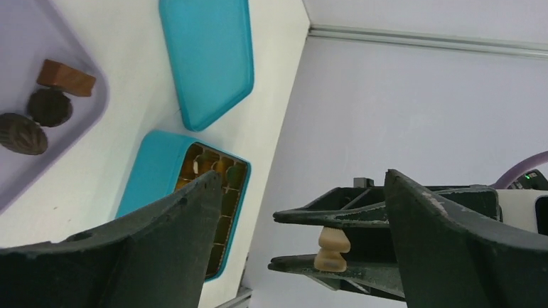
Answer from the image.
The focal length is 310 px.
In a horizontally flipped print of this photo, which half, right or left, should you tell a friend to check for the part of the purple tray seen at column 38, row 39?
Answer: Right.
Should a stitched panorama frame go on the left or right edge to reveal more space on the side of the gripper opposite the teal lid seen at column 204, row 8?
Answer: Right.
